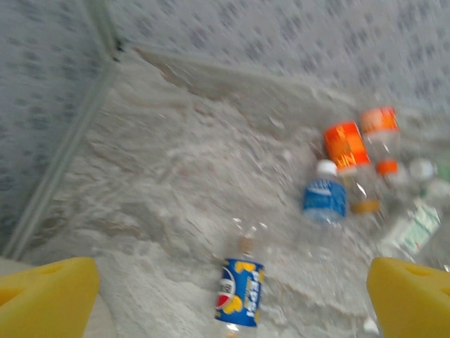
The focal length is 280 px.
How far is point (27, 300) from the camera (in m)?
0.06
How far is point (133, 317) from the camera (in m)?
0.38
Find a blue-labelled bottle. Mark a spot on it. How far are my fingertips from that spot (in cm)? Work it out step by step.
Where the fingertips would meet: at (232, 273), depth ≈ 9.3 cm
Blue-labelled bottle: at (325, 196), depth ≈ 40.4 cm
Ahead = object depth - fingertip depth = 40.4 - 9.3 = 31.1 cm
Right of the fingertips ≈ 14.2 cm
Down from the fingertips ≈ 0.5 cm
Straight-line distance = sqrt(ahead^2 + right^2 + down^2) = sqrt(31.1^2 + 14.2^2 + 0.5^2) = 34.2 cm
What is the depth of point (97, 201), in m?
0.45
